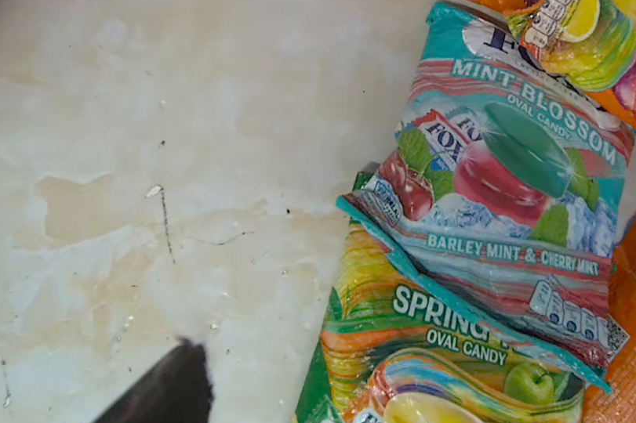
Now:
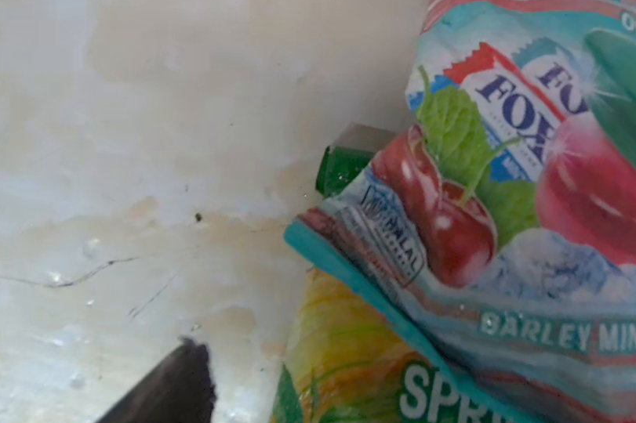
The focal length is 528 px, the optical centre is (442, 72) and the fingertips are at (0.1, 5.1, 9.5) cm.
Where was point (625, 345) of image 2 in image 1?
[502, 256]
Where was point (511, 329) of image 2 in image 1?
[442, 243]
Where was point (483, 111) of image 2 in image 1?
[428, 138]
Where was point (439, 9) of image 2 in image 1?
[413, 95]
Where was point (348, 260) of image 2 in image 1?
[366, 215]
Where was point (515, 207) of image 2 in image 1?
[442, 182]
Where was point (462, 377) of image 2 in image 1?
[420, 273]
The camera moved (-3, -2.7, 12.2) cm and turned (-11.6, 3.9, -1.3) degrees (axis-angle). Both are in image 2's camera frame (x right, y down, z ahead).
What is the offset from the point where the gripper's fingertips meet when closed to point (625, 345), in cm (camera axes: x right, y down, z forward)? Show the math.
In image 1: (502, 256)
Lens distortion: small
Without the rotation = (502, 256) rotated by (11.6, -3.9, 1.3) degrees = (461, 143)
Shift in y = 143 - 345 = -202 px
Pixels from centre = 143 - 72 = 71 px
Depth = (focal length × move down - pixels from centre × move ahead) / shift = (528 × (-2.7) - 71 × 12.2) / (-202) = (-1425.6 - 866.2) / (-202) = -2291.8 / (-202) = 11.3 cm
Right of the camera ≈ 4.0 cm
Down from the camera ≈ 5.5 cm
From the fingertips = (right, down, depth) - fingertips = (4.0, 5.5, 11.3) - (0.1, 5.1, 9.5) = (3.9, 0.4, 1.8) cm
Between the fingers? no
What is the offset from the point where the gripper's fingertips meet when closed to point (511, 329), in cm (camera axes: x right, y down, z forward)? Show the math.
In image 1: (442, 243)
Lens distortion: small
Without the rotation = (442, 243) rotated by (11.6, -3.9, 1.3) degrees = (404, 131)
Shift in y = 131 - 329 = -198 px
Pixels from centre = 131 - 72 = 59 px
Depth = (focal length × move down - pixels from centre × move ahead) / shift = (528 × (-2.7) - 59 × 12.2) / (-198) = (-1425.6 - 719.8) / (-198) = -2145.4 / (-198) = 10.8 cm
Right of the camera ≈ 1.4 cm
Down from the camera ≈ 5.0 cm
From the fingertips = (right, down, depth) - fingertips = (1.4, 5.0, 10.8) - (0.1, 5.1, 9.5) = (1.3, -0.1, 1.3) cm
Between the fingers? maybe
